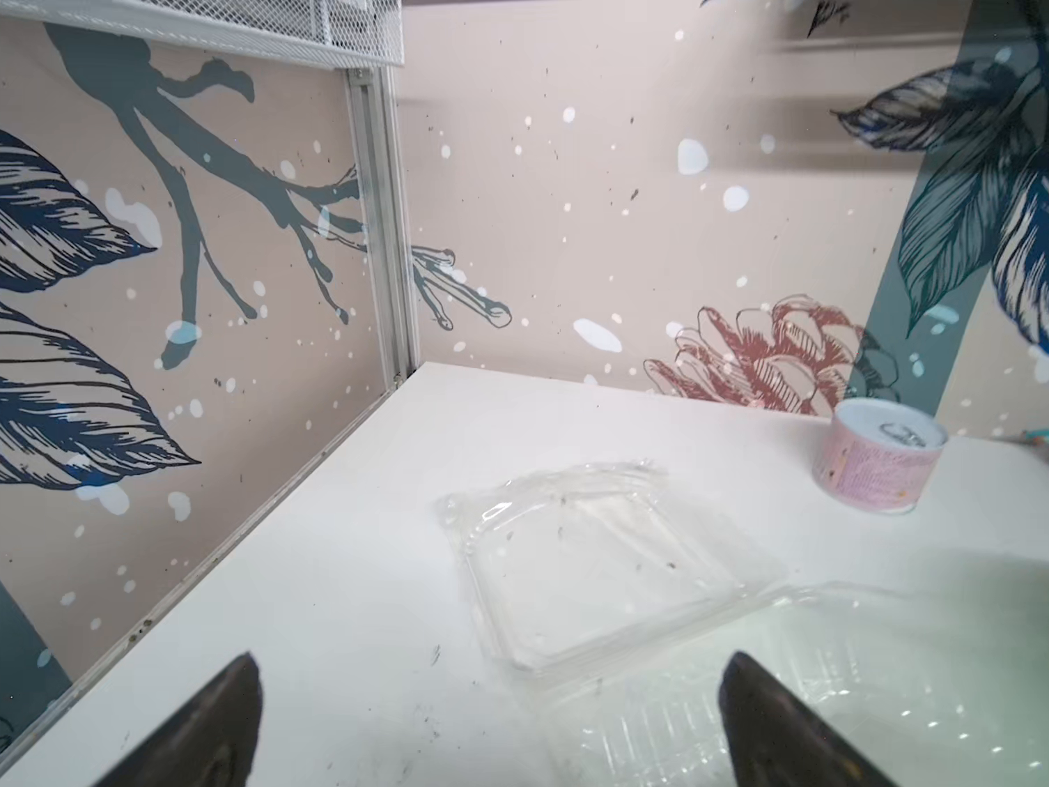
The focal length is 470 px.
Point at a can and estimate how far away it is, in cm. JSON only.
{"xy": [883, 445], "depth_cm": 36.4}
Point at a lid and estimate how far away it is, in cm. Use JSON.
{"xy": [595, 555], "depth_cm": 35.5}
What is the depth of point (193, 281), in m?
0.378
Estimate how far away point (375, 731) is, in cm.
25.5
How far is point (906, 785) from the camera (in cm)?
22.9
